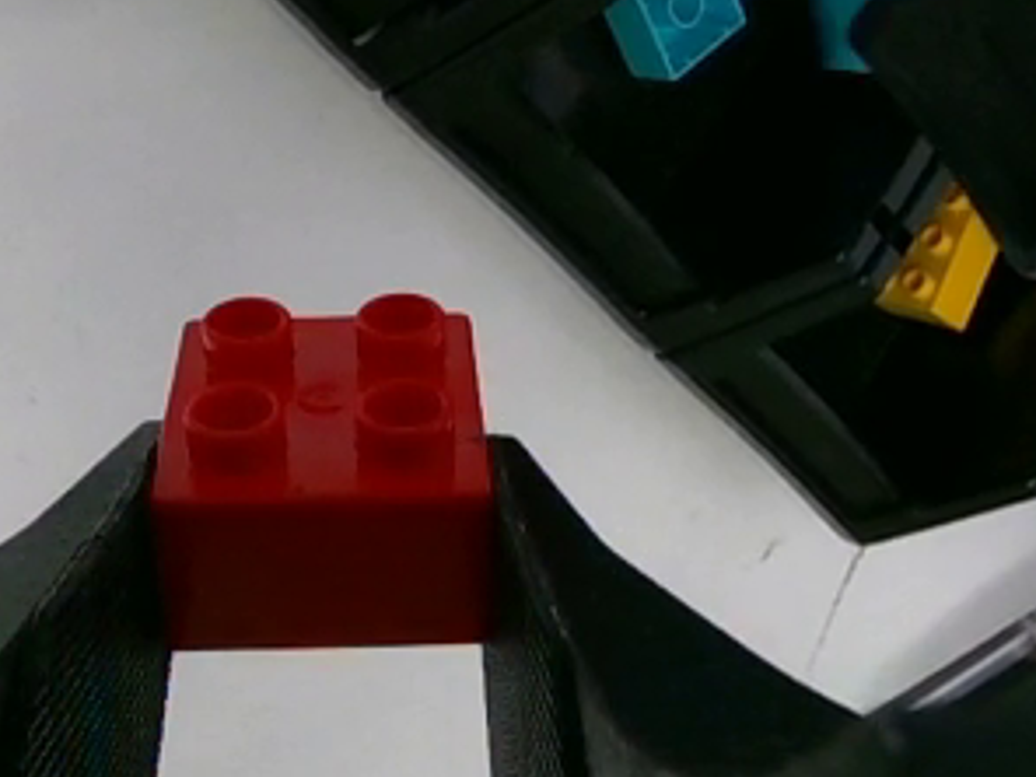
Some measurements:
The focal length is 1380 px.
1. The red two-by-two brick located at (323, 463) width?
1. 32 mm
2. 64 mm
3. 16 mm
1.
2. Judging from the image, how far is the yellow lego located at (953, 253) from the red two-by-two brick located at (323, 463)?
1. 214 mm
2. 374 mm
2.
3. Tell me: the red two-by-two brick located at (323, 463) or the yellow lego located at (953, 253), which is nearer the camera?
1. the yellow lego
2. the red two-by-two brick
2.
